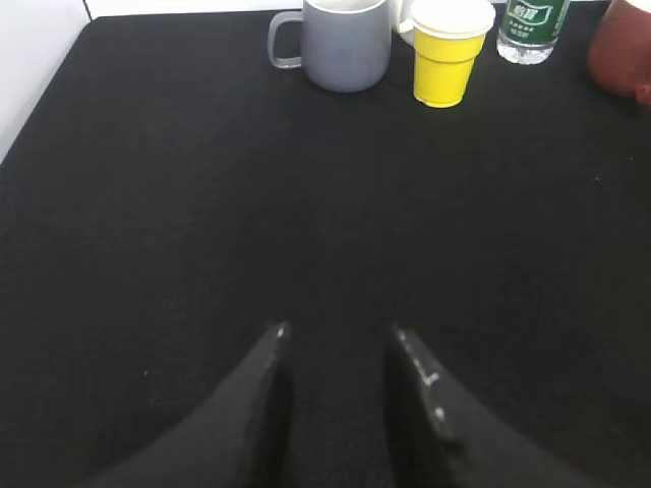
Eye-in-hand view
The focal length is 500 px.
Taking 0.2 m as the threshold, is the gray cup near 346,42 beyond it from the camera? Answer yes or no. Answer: yes
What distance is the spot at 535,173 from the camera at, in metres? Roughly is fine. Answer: 0.40
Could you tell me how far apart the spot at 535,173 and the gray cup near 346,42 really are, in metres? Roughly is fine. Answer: 0.19
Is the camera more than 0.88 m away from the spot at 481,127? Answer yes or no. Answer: no
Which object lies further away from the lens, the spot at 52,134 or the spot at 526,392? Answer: spot at 52,134
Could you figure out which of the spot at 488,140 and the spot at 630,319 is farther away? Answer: spot at 488,140
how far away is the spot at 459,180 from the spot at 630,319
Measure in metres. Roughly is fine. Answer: 0.15
